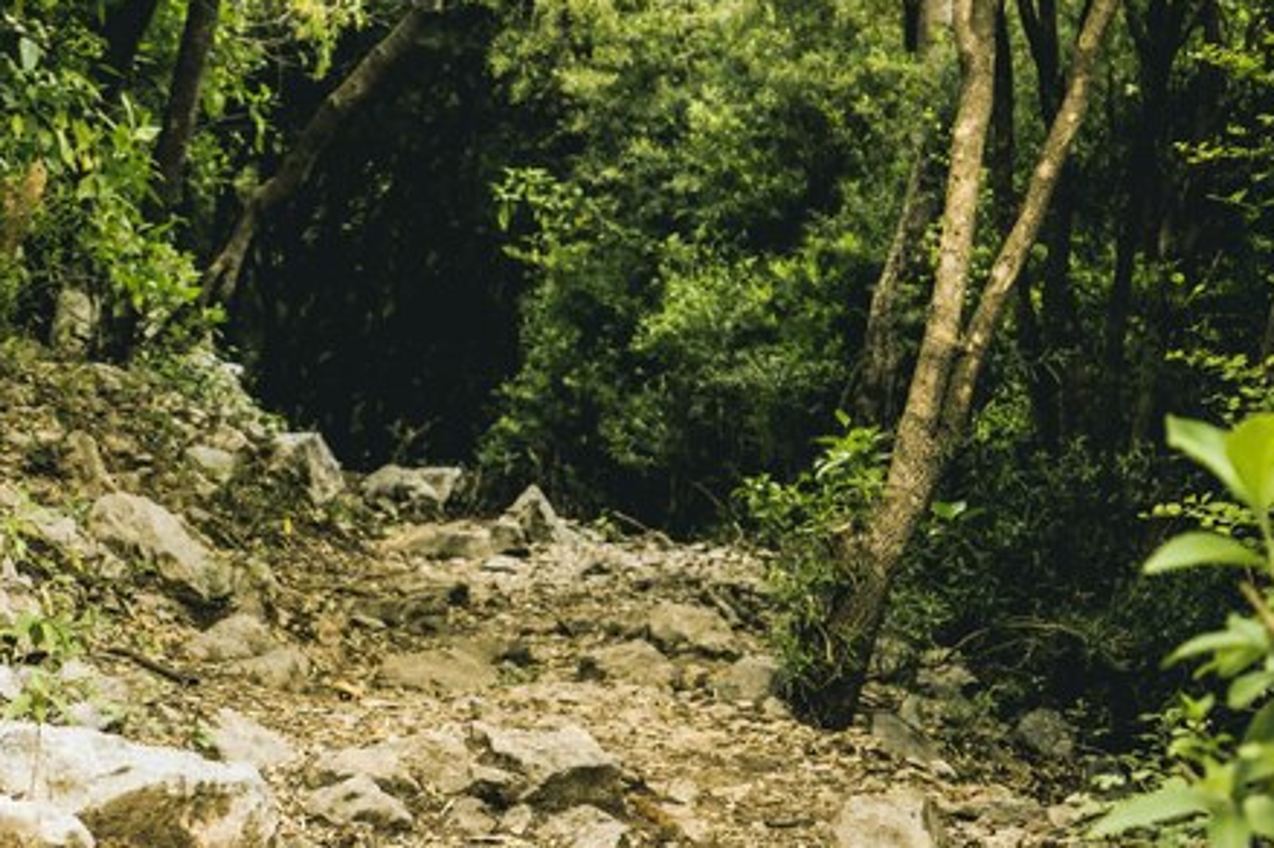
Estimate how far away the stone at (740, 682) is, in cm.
875.8
